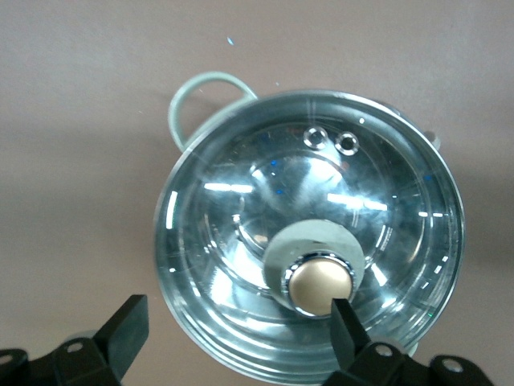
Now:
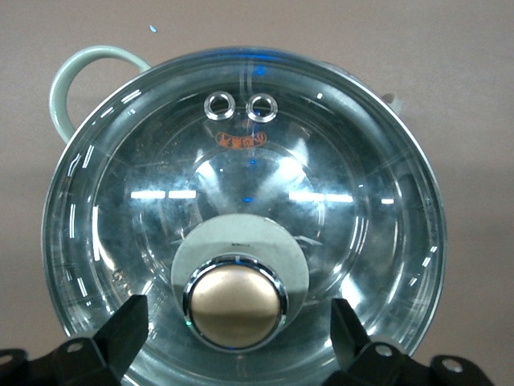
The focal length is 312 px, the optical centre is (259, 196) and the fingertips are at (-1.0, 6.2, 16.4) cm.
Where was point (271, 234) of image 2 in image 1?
[342, 237]
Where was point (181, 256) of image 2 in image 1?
[275, 246]
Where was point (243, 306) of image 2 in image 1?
[328, 288]
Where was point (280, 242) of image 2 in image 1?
[349, 244]
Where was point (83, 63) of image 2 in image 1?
[200, 83]
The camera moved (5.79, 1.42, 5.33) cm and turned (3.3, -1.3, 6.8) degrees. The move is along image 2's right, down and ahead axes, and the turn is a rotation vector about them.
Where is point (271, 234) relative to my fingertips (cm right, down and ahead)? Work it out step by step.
Same point in image 1: (342, 237)
Lens distortion: small
With the camera's turn undone = (342, 237) rotated by (-3.3, 1.3, -6.8) degrees = (356, 245)
Disparity in x = 356 - 271 = 85 px
Pixels from centre = 356 - 259 = 97 px
Depth = (focal length * move right - pixels from centre * move ahead) / disparity = (312 * 5.79 - 97 * 5.33) / 85 = (1806.48 - 517.01) / 85 = 1289.47 / 85 = 15.2 cm
Right of the camera = (x - centre x) * depth / focal length = (271 - 259) * 15.2 / 312 = 0.6 cm
Down from the camera = (y - centre y) * depth / focal length = (234 - 196) * 15.2 / 312 = 1.9 cm
From the fingertips = (right, down, depth) - fingertips = (0.6, 1.9, 15.2) - (-1.0, 6.2, 16.4) = (1.6, -4.3, -1.2) cm
Between the fingers? no
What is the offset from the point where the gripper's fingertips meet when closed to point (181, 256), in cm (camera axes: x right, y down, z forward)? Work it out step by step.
Same point in image 1: (275, 246)
Lens distortion: small
With the camera's turn undone = (275, 246) rotated by (-3.3, 1.3, -6.8) degrees = (289, 262)
Disparity in x = 289 - 181 = 108 px
Pixels from centre = 289 - 259 = 30 px
Depth = (focal length * move right - pixels from centre * move ahead) / disparity = (312 * 5.79 - 30 * 5.33) / 108 = (1806.48 - 159.9) / 108 = 1646.58 / 108 = 15.2 cm
Right of the camera = (x - centre x) * depth / focal length = (181 - 259) * 15.2 / 312 = -3.8 cm
Down from the camera = (y - centre y) * depth / focal length = (256 - 196) * 15.2 / 312 = 2.9 cm
From the fingertips = (right, down, depth) - fingertips = (-3.8, 2.9, 15.2) - (-1.0, 6.2, 16.4) = (-2.8, -3.3, -1.2) cm
Between the fingers? no
